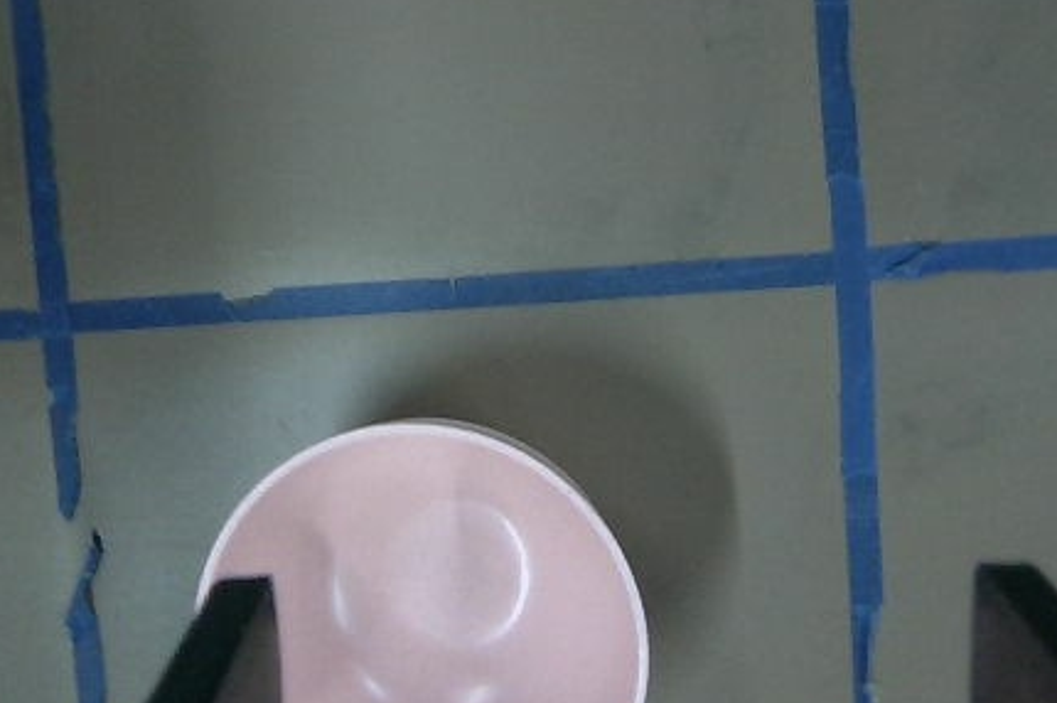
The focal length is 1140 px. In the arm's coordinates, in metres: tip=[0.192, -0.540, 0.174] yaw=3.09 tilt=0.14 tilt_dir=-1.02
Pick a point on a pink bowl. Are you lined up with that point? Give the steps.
Pink bowl: at (460, 610)
Going straight down, the gripper lands at: (629, 385)
Gap right in the picture: about -0.053 m
Gap up in the picture: about -0.068 m
Picture right, in the arm's axes = (cos(yaw), sin(yaw)) = (cos(3.09), sin(3.09)) = (-0.999, 0.052)
Picture up, in the arm's axes = (-sin(yaw), cos(yaw)) = (-0.052, -0.999)
Move = gap right * picture right + gap up * picture up = -0.053 * (-0.999, 0.052) + (-0.068) * (-0.052, -0.999) = (0.056, 0.065) m
Target = tip + move = (0.192, -0.540) + (0.056, 0.065) = (0.248, -0.475) m
Length of the move = sqrt(0.056^2 + 0.065^2) = 0.086 m
Lined up (within 0.02 m)? 0.086 >= 0.02, so no
